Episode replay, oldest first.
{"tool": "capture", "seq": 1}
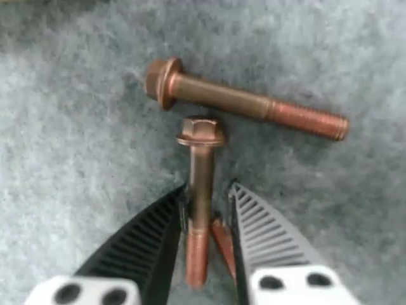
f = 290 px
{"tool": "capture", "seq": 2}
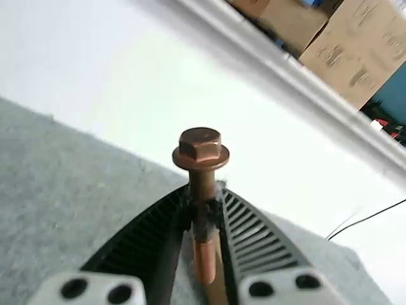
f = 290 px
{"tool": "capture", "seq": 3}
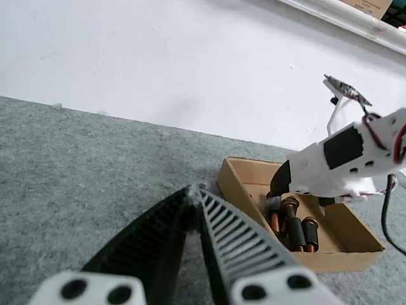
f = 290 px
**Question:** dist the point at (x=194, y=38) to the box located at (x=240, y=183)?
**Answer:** 22.9 centimeters

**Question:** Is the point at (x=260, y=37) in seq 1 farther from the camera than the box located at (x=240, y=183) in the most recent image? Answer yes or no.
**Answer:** no

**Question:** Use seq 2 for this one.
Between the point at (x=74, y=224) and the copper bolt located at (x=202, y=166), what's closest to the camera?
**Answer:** the copper bolt located at (x=202, y=166)

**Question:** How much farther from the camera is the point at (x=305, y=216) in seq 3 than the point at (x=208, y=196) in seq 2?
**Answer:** 28.3 centimeters

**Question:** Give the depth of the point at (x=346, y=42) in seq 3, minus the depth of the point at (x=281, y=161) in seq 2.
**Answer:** -8.0 centimeters

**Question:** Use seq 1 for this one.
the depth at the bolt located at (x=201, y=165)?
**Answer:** 10.5 centimeters

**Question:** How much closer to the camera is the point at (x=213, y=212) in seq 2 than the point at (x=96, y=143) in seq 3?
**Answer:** 27.0 centimeters

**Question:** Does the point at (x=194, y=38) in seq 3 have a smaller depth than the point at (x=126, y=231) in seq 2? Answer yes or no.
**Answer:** no

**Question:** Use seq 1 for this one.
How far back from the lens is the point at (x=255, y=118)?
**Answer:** 9.8 centimeters

